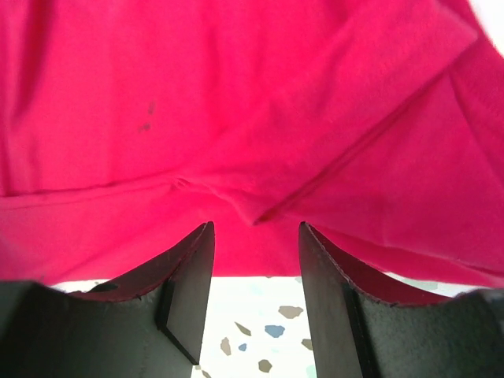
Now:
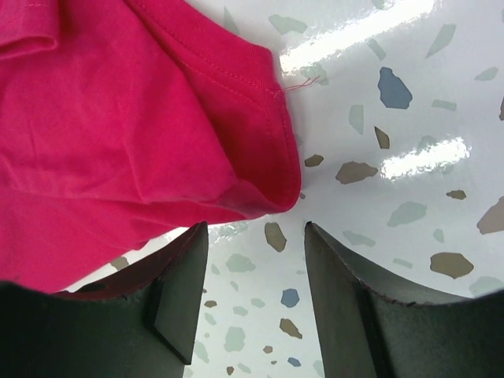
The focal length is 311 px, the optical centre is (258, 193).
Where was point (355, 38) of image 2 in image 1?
out of view
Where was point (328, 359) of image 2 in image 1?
on the gripper
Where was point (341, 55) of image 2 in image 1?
out of view
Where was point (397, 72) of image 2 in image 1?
out of view
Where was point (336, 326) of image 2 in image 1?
on the gripper
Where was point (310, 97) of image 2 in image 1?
out of view
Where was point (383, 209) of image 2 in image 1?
out of view
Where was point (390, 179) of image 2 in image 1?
out of view
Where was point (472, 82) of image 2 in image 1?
out of view
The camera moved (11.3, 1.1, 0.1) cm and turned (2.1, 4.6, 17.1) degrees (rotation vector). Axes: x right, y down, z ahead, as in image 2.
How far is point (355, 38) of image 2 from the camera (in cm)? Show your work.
Match in image 1: out of view, so can't triangulate
Depth by eye: about 14.2 cm
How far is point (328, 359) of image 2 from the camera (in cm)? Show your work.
Match in image 1: it moves with the camera, so can't triangulate
Depth by eye: about 10.0 cm
